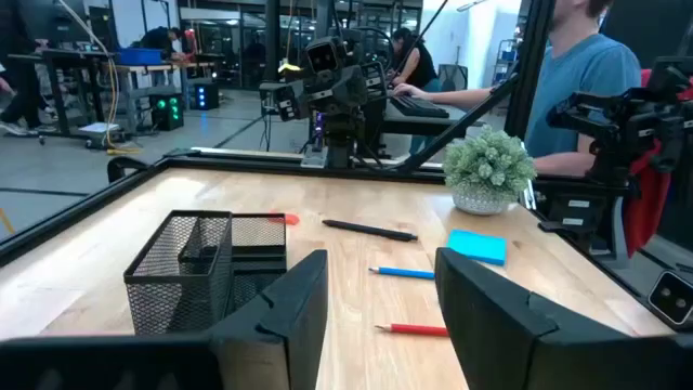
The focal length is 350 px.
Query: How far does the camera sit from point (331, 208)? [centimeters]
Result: Its depth is about 59.3 cm.
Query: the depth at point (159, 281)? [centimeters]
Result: About 22.8 cm.
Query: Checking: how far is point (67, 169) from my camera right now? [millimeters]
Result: About 3007 mm from the camera.
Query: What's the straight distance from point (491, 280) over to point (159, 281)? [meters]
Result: Just about 0.218 m.
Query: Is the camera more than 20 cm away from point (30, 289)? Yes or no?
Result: Yes.
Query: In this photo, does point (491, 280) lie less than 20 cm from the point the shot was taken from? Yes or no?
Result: Yes.
